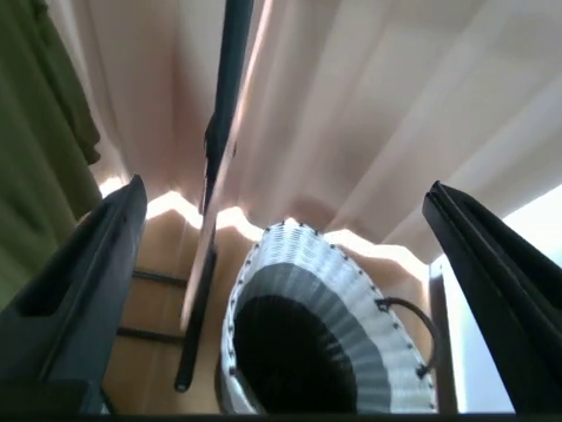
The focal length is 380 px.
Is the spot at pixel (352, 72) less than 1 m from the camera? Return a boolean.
True
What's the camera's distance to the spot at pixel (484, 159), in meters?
0.866 m.
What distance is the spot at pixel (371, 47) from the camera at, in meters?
0.664 m.
